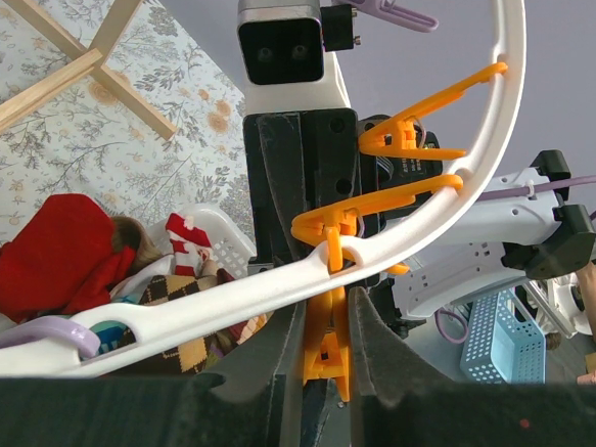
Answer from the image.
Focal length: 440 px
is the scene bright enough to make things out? yes, it's well lit
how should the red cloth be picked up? pinch a loose fold and lift gently
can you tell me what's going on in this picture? a gripper's dark fingers are up against a curved white plastic piece with orange clips on it, with a pile of clothes, a light blue basket and a white and black robot arm in the background.
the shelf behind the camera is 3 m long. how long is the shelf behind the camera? 3 m
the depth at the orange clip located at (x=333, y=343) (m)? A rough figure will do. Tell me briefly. Roughly 0.14 metres from the viewpoint.
